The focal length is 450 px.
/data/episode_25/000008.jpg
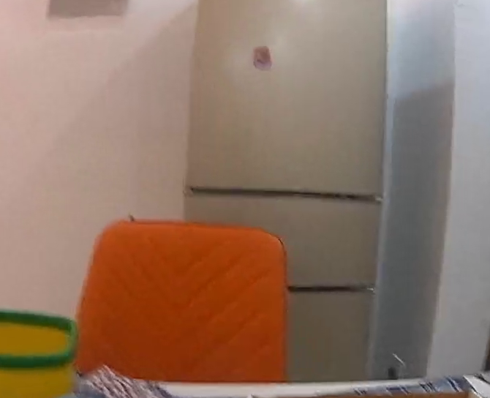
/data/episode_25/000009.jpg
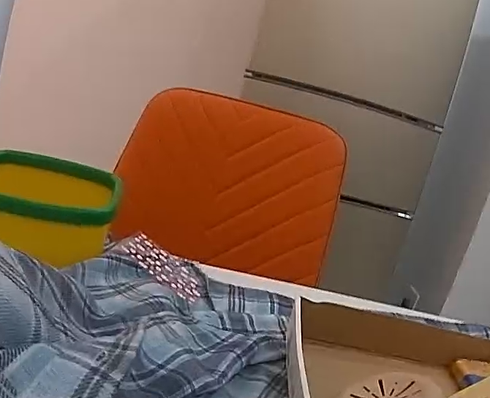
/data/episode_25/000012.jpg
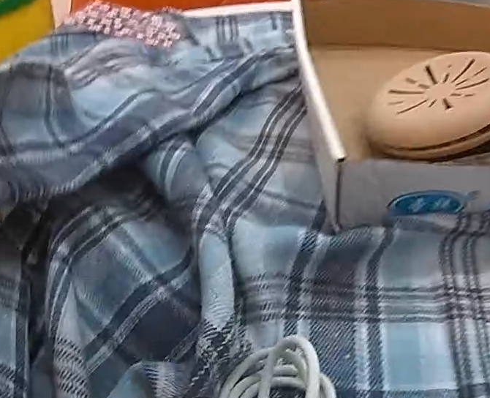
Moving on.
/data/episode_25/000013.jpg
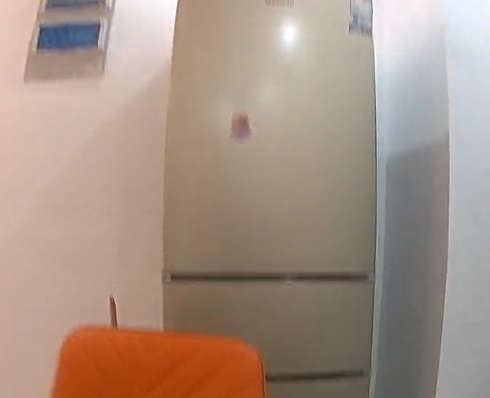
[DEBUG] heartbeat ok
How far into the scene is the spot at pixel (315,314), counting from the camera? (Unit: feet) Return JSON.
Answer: {"answer_ft": 3.4}
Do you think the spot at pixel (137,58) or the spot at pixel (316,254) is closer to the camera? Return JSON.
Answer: {"answer": "spot at pixel (316,254)"}
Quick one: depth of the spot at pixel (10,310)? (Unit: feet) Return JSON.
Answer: {"answer_ft": 4.8}
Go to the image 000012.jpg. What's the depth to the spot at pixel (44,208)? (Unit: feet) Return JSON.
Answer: {"answer_ft": 0.6}
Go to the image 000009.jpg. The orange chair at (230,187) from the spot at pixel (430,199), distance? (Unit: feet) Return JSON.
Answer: {"answer_ft": 3.7}
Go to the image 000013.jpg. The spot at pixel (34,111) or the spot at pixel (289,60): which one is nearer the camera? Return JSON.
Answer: {"answer": "spot at pixel (289,60)"}
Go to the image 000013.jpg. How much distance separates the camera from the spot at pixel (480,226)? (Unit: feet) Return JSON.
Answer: {"answer_ft": 3.9}
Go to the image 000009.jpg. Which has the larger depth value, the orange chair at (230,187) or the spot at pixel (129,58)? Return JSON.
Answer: {"answer": "spot at pixel (129,58)"}
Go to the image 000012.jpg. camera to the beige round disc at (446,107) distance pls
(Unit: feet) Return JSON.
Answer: {"answer_ft": 0.6}
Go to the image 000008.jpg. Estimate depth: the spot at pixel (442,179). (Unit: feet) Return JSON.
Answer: {"answer_ft": 4.3}
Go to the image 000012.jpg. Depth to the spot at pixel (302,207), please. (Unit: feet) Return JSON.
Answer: {"answer_ft": 0.6}
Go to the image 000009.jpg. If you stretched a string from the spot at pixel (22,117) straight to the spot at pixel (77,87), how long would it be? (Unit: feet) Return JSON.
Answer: {"answer_ft": 0.8}
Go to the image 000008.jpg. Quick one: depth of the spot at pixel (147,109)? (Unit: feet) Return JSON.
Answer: {"answer_ft": 5.3}
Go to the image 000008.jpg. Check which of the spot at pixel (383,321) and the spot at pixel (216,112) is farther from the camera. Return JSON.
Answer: {"answer": "spot at pixel (383,321)"}
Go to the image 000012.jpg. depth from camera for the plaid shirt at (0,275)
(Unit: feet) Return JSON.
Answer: {"answer_ft": 0.5}
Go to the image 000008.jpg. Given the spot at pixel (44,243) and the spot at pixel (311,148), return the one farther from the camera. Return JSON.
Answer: {"answer": "spot at pixel (44,243)"}
